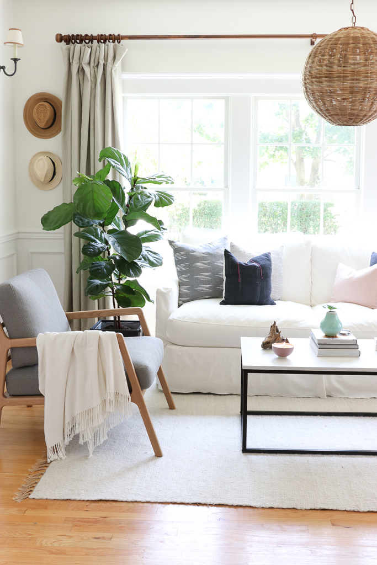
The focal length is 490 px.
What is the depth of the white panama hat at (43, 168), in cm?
413.7
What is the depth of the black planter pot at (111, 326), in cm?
340.6
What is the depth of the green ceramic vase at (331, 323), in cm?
260.0
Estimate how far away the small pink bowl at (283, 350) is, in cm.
249.0
